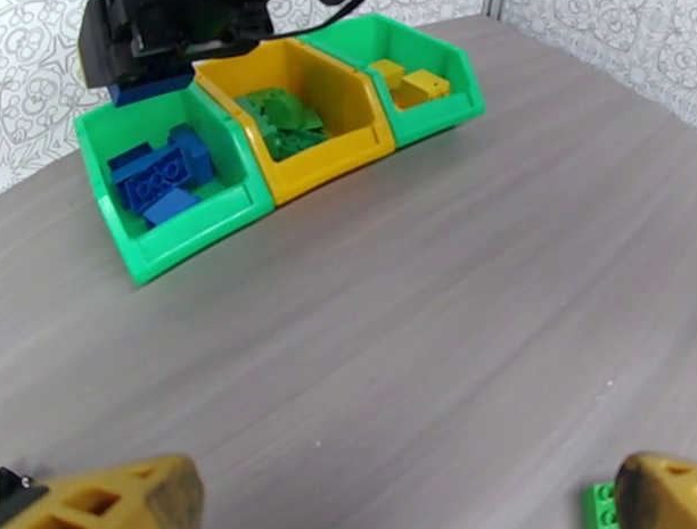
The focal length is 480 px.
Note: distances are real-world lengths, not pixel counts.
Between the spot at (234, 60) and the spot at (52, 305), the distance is 28.5 centimetres.
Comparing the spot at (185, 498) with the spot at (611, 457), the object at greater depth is the spot at (611, 457).
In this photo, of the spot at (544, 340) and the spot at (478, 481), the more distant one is the spot at (544, 340).
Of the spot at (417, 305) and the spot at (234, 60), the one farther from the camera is the spot at (234, 60).
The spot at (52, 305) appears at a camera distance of 32.9 centimetres.
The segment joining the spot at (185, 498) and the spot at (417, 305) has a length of 25.7 centimetres.
